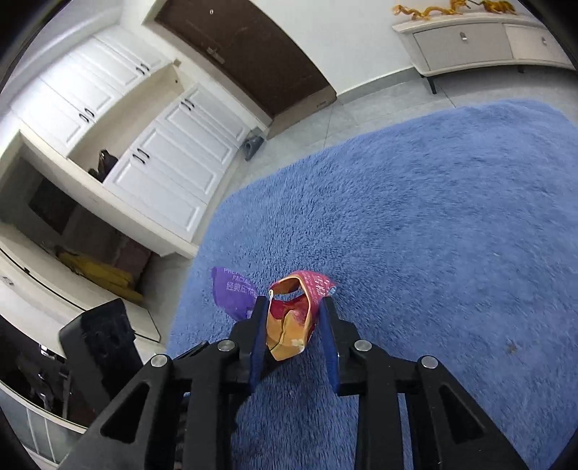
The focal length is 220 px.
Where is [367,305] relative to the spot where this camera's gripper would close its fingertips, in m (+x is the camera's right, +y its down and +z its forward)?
(0.048, 0.003, 0.011)

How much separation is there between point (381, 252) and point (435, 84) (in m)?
1.382

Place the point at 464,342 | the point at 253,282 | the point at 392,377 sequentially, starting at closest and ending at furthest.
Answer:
the point at 392,377 → the point at 464,342 → the point at 253,282

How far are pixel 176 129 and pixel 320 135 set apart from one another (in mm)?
1250

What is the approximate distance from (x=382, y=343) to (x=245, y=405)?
130 mm

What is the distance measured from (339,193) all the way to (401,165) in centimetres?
6.5

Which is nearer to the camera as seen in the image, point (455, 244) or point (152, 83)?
point (455, 244)

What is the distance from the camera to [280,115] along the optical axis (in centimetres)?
215.0

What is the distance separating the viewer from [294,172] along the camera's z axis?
28.3 cm

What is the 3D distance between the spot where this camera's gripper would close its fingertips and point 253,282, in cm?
11.2

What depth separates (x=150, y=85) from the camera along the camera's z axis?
1431mm

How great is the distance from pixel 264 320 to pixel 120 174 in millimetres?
1732

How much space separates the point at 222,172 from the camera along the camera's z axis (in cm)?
193.2

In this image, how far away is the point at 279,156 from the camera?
5.137 feet

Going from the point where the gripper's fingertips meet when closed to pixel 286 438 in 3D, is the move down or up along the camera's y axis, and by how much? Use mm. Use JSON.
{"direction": "down", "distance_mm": 105}

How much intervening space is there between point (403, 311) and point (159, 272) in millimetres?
2808

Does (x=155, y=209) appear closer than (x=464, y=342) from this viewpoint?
No

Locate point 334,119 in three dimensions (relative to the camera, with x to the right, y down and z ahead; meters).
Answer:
(0.277, -0.848, 1.319)

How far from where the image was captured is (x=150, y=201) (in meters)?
1.396

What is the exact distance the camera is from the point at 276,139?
1824 mm

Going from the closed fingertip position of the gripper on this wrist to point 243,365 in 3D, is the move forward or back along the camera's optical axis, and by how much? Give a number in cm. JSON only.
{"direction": "back", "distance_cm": 5.6}

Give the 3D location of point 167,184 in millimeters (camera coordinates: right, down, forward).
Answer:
(-989, -480, 1504)

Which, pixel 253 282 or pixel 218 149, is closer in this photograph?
pixel 253 282

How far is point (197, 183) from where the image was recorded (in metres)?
1.727

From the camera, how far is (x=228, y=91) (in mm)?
1844

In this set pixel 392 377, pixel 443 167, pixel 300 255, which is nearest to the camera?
pixel 392 377

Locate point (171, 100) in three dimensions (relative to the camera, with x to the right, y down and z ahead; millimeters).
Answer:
(-1283, -1533, 1725)
